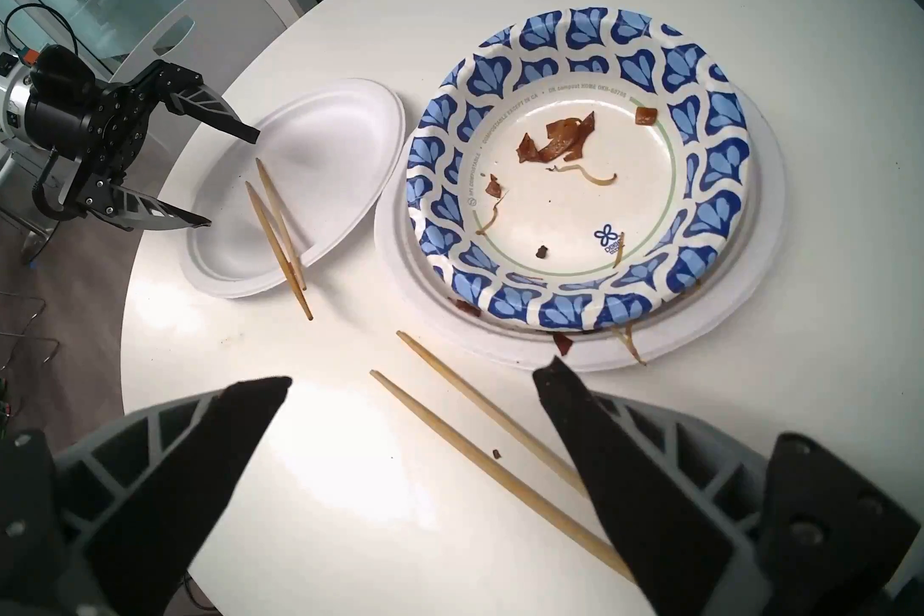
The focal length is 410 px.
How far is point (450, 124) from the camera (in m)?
0.257
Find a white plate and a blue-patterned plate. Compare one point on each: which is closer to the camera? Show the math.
White plate: pixel (329, 146), depth ≈ 40.4 cm
Blue-patterned plate: pixel (605, 61), depth ≈ 22.6 cm
Comparison: 22.6 < 40.4
Closer: blue-patterned plate
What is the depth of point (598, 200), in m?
0.236
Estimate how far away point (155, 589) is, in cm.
6.2
